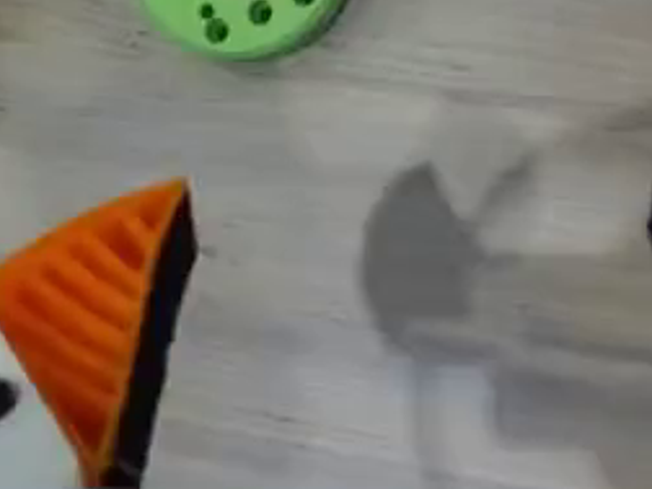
### Can you tell how far the surface at [606, 63] is from the camera (centimetres)? No need to be exact. Leave out the unit.
36

### Distance of the surface at [231, 423] from camera < 62 cm?
Yep

### From this vantage point, how far off is the surface at [391, 135] (centimetres)? No need to be exact. Leave out the unit.
38

### How far away does the surface at [179, 86] sit from the point where this was shot (centimetres)? No need to be exact. Leave out the unit.
40

### Could you estimate how far the surface at [526, 285] is from the camera (centimetres)? No need to be exact. Leave out the unit.
37

### How far is it from the surface at [526, 285] over to the surface at [231, 423] (centimetres)? No need to be exact. Leave out the unit.
13

### What's the camera depth reading for the surface at [210, 102] (centimetres)? No need to be exact. Leave out the unit.
40

